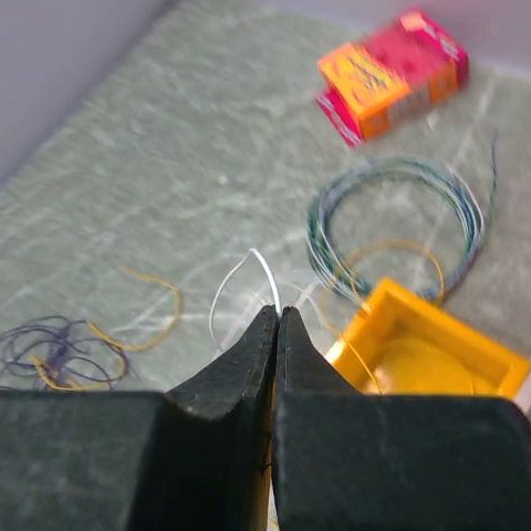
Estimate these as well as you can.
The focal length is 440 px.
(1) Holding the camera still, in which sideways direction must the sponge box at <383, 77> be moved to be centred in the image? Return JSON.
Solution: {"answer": "left"}
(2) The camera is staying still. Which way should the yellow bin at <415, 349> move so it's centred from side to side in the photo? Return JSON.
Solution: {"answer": "left"}
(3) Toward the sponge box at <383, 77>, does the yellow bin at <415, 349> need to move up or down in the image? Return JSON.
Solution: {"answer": "up"}
